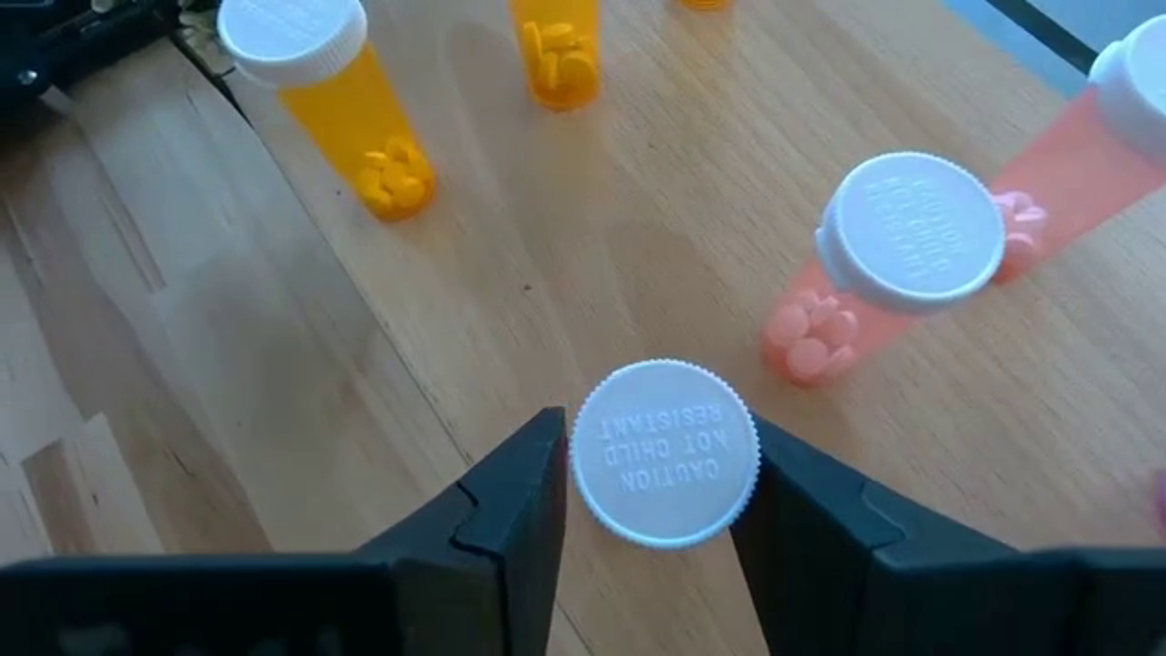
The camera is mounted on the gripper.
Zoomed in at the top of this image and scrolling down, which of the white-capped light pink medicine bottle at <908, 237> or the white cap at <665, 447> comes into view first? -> the white-capped light pink medicine bottle
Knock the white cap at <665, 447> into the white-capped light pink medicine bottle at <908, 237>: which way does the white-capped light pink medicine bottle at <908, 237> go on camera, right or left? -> right
